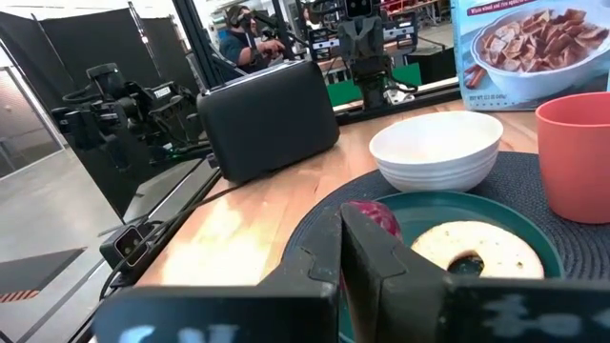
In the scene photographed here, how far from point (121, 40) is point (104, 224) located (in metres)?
1.81

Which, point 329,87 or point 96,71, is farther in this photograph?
point 329,87

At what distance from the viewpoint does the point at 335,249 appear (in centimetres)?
7.2

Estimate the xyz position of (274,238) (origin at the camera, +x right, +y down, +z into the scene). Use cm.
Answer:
(-4.0, 9.0, 41.6)

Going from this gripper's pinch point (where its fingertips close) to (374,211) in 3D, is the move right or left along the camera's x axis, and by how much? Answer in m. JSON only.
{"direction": "right", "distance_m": 0.045}

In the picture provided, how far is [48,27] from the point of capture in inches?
98.49

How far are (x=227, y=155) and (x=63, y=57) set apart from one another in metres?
2.88

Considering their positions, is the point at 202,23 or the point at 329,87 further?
the point at 329,87

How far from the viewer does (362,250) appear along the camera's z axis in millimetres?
73

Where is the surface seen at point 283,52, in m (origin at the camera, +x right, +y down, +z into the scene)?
(-0.158, -0.907, 2.361)

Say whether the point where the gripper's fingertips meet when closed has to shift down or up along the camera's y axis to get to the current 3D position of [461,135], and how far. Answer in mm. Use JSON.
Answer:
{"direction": "up", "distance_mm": 67}

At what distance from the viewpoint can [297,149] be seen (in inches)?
23.69

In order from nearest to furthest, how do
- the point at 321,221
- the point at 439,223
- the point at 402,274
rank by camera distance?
the point at 402,274 < the point at 321,221 < the point at 439,223

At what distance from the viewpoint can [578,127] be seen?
0.800 ft

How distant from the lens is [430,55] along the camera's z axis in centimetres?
286.5

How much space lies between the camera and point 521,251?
248mm

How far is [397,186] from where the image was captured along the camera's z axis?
372 millimetres

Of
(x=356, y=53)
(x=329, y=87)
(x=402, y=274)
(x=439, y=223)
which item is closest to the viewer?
(x=402, y=274)

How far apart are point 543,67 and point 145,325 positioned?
2.126 ft

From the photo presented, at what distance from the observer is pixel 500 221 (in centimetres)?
28.8

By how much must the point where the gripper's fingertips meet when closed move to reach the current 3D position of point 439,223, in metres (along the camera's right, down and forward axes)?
(0.131, 0.035, 0.212)

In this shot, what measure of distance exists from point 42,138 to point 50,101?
6.395 feet

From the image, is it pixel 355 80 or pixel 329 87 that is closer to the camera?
pixel 355 80

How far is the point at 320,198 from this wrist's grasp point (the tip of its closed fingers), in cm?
36.6

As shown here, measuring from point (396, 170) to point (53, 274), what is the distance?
275.3 centimetres

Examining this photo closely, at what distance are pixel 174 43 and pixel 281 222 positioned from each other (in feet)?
12.65

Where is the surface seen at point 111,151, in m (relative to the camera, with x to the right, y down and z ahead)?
(-0.463, -0.047, 0.739)
